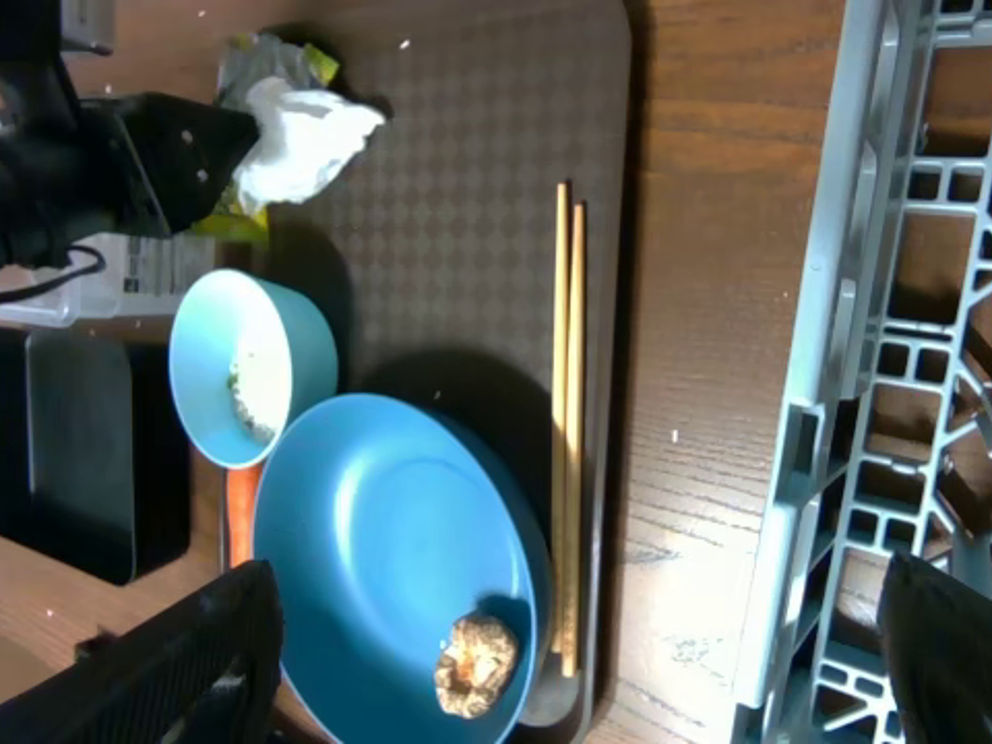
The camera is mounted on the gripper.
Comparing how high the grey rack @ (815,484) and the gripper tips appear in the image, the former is higher.
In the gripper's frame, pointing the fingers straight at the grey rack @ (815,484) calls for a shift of 0.072 m to the right and 0.051 m down.
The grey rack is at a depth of 0.213 m.
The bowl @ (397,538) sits 0.399 m from the camera.
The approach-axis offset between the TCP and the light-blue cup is 0.327 m.
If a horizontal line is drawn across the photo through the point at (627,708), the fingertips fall above it.
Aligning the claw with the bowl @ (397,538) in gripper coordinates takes 0.114 m to the left and 0.186 m down.
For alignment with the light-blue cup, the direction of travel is left.
